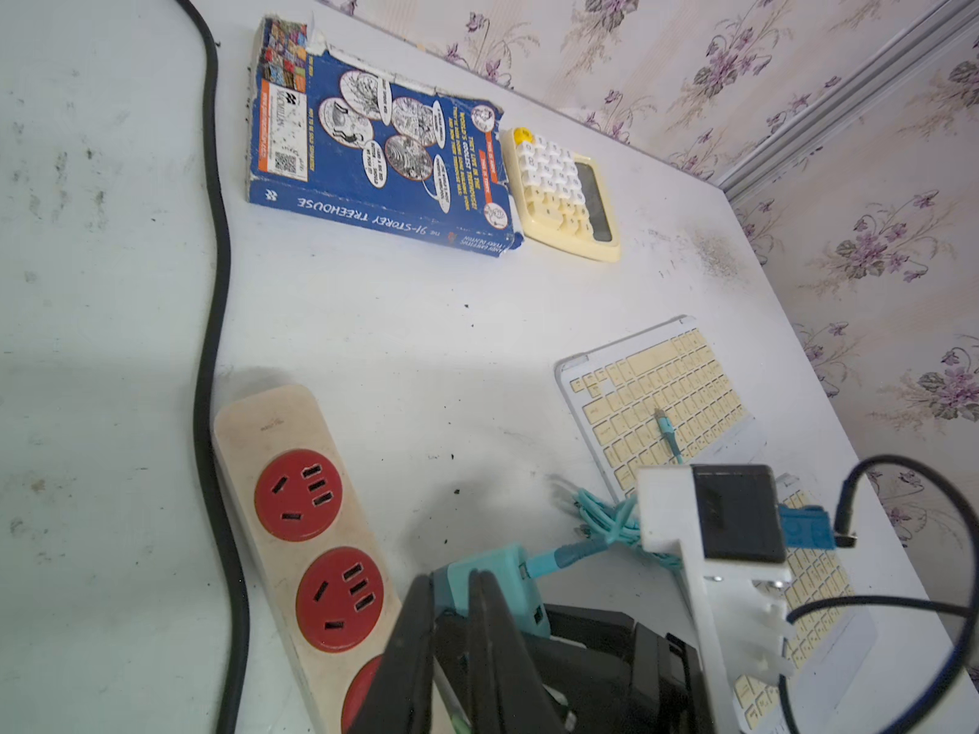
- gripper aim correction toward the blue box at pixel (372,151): Left by 6 cm; up by 8 cm
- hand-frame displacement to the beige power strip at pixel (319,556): Left by 6 cm; down by 6 cm; forward by 6 cm
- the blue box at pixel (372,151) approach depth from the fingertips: 26 cm
